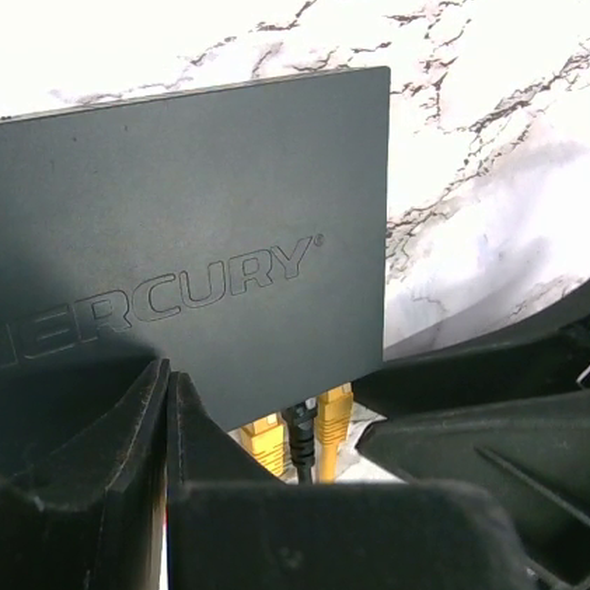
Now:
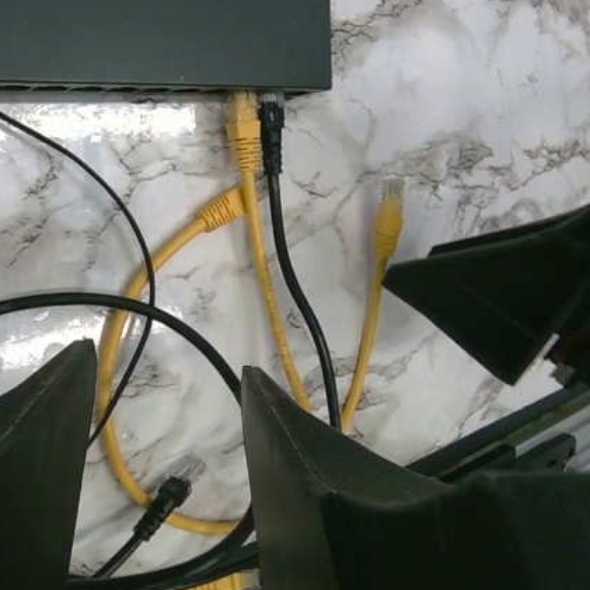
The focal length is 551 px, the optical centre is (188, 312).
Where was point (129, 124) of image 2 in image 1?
hidden
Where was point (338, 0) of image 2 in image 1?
[399, 188]
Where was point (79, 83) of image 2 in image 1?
hidden
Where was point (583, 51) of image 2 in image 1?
out of view
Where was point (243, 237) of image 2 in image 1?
hidden
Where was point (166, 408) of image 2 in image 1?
out of view
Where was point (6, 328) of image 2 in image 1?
out of view
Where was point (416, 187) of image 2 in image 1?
hidden
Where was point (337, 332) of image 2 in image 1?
hidden
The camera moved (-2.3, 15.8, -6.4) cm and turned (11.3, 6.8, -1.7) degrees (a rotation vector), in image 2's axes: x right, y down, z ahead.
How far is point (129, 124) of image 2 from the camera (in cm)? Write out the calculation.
Same point in image 1: hidden, so can't triangulate
Depth by eye ≈ 23.0 cm
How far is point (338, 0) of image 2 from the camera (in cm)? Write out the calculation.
Same point in image 1: (399, 188)
Lens distortion: small
With the camera's turn undone = (399, 188) rotated by (-11.3, -6.8, 1.7) degrees = (325, 306)
Shift in y = 306 - 0 = 306 px
Pixels from centre = 306 - 312 = -6 px
Depth = (focal length × move down - pixels from centre × move ahead) / shift = (551 × 15.8 - (-6) × (-6.4)) / 306 = (8705.8 - 38.4) / 306 = 8667.4 / 306 = 28.3 cm
